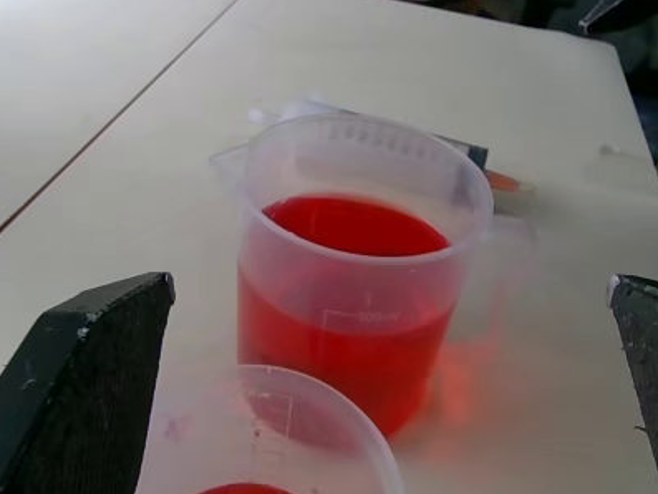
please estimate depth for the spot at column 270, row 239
around 217 mm
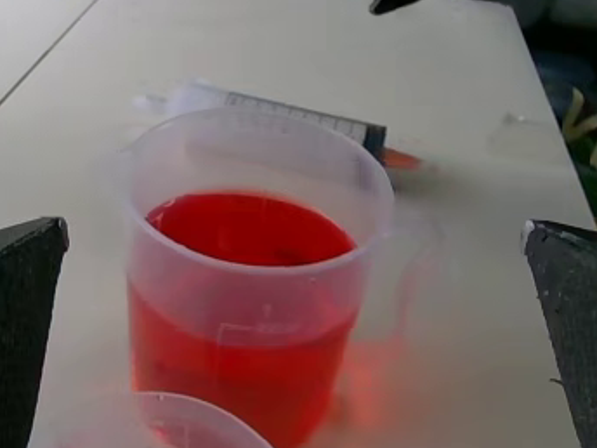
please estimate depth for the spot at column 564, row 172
around 470 mm
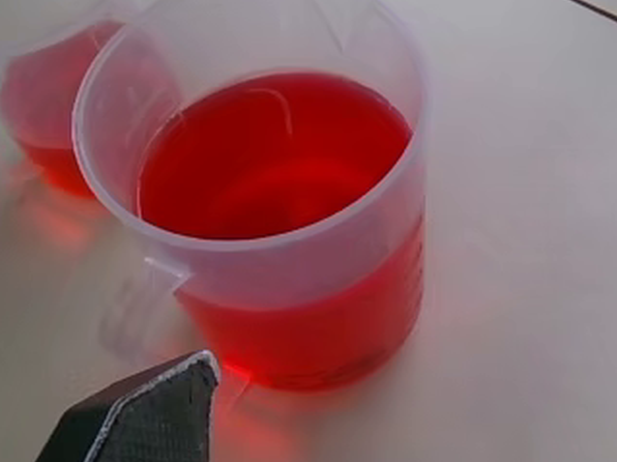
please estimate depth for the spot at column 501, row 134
around 300 mm
